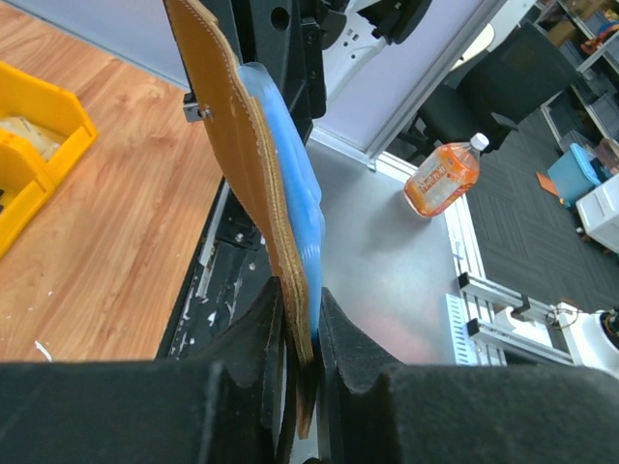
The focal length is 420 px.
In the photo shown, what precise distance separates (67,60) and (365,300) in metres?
0.650

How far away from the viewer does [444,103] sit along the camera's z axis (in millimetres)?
2443

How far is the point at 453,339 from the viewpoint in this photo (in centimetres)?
75.2

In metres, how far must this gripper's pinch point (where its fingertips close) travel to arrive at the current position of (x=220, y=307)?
0.444

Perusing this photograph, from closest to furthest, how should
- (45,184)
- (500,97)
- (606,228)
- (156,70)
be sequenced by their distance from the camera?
(45,184)
(156,70)
(500,97)
(606,228)

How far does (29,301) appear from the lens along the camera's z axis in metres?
0.460

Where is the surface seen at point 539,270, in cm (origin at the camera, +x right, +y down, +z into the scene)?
(155.4, 25.8, 282.2)

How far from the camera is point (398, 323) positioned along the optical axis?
71.3cm

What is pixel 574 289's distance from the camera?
9.506 ft

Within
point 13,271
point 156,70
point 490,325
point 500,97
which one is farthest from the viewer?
point 500,97

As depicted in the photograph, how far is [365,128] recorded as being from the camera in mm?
932

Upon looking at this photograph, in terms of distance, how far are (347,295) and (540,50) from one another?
2299 mm

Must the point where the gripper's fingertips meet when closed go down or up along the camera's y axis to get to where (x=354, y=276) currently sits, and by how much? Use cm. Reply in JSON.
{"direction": "down", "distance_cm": 5.8}

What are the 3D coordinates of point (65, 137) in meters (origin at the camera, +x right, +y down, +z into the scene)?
(-0.355, -0.137, 0.600)

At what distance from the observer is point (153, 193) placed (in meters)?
0.627

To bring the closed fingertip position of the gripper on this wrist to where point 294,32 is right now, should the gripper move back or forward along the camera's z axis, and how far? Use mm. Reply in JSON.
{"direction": "forward", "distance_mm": 39}

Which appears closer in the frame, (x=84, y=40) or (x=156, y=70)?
(x=84, y=40)

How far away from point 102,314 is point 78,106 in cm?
29.2

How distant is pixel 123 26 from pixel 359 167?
556mm

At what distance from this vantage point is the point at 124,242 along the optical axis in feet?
1.831

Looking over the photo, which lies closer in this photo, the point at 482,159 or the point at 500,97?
the point at 500,97

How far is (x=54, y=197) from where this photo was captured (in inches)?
21.47

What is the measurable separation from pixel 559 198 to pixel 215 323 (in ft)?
13.188

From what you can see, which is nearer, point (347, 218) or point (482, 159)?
point (347, 218)

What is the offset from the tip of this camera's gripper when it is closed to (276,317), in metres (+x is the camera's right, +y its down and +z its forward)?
(-0.006, 0.002, -0.042)

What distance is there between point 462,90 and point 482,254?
1.034 m

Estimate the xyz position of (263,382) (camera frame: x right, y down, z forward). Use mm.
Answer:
(-7, 22, 62)
